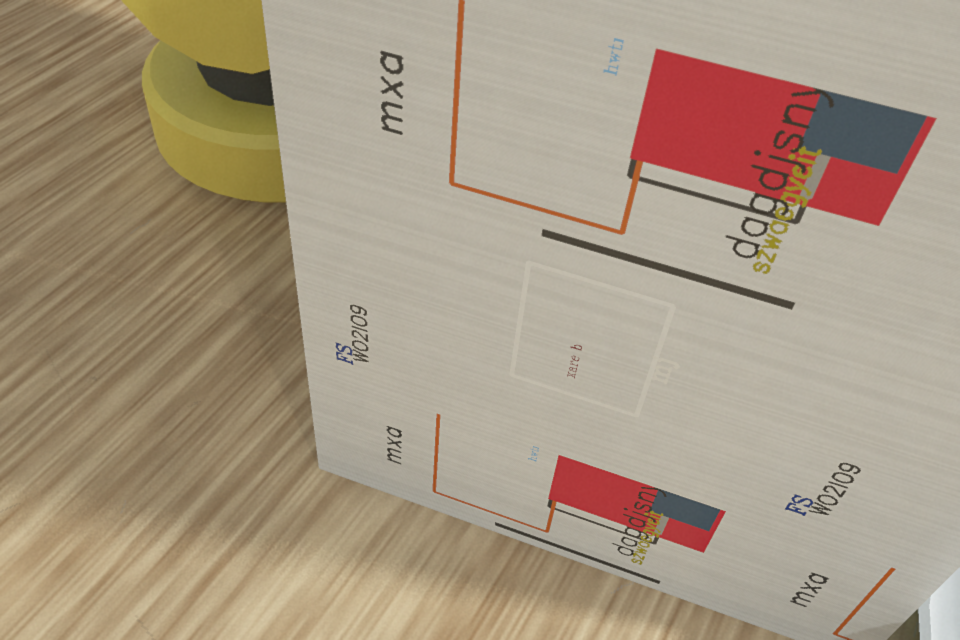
Could you check which is nearer to the camera, the spot at (345, 193) or the spot at (382, 359)? Answer in a sentence.
It's the spot at (345, 193).
Next: the spot at (704, 410) or the spot at (755, 580), which is closer to the camera? Tell me briefly.
Closer: the spot at (704, 410)
Which is nearer to us in this shot, the spot at (530, 190) or the spot at (718, 420)? Tell me briefly.
Closer: the spot at (530, 190)
i need the depth for the spot at (796, 517)
I need it in cm. Answer in a sentence.
The spot at (796, 517) sits about 22.6 centimetres away.
I want to know how far the spot at (704, 410) is from the spot at (345, 193). I need it in cm. Tell me briefly.
Around 9.6 centimetres.
how far between the spot at (718, 420) and the spot at (755, 580)
I need it in cm. Tell me briefly.
Somewhere around 6.8 centimetres.
